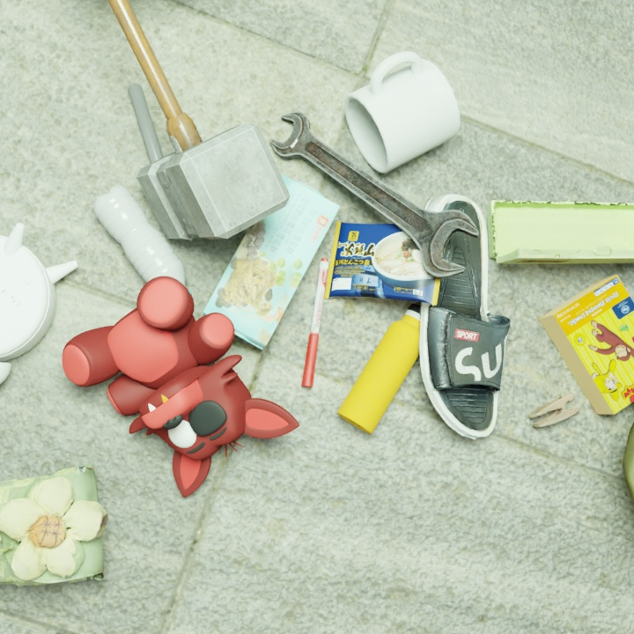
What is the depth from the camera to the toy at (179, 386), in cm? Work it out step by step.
Edge pixels: (152, 279), (272, 438)
Physical span parallel to the image plane ≈ 19.6 cm
Apparent span = sqrt((272 - 152)^2 + (438 - 279)^2) = 199 px
Focal length ≈ 810 px
Distance from the camera = focal length * physical span / apparent span = 810 * 19.6 / 199 = 79.8 cm
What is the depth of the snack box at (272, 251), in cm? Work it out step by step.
Edge pixels: (312, 187), (234, 333)
Physical span parallel to the image plane ≈ 17.5 cm
Apparent span = sqrt((312 - 234)^2 + (333 - 187)^2) = 166 px
Distance from the camera = focal length * physical span / apparent span = 810 * 17.5 / 166 = 85.4 cm
